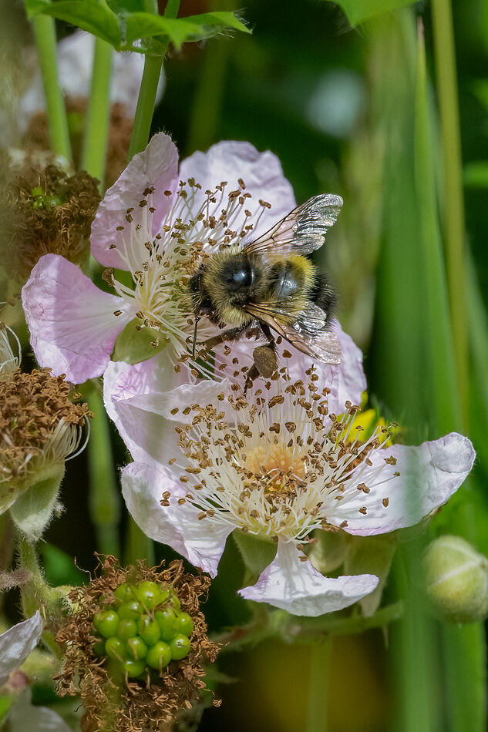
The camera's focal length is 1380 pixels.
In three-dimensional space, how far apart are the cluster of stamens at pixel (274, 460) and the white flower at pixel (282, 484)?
0.003m
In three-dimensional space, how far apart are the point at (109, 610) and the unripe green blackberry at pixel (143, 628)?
0.004m
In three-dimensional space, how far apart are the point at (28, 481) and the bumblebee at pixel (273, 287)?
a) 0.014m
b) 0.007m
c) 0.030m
c) 0.030m
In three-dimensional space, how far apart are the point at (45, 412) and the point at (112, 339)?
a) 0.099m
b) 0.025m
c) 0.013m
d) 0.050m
c) 0.013m
